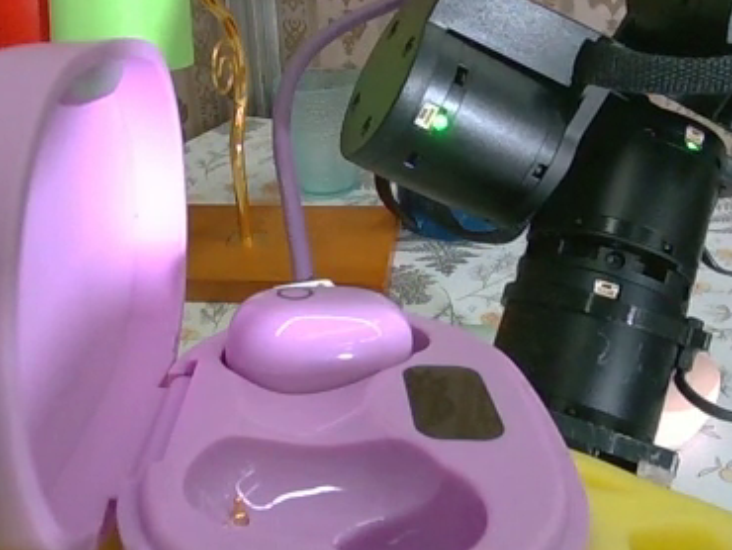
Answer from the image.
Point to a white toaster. I can't spot any white toaster.
Is there a lilac charging case in view? Write 1 for yes and 0 for no. 1
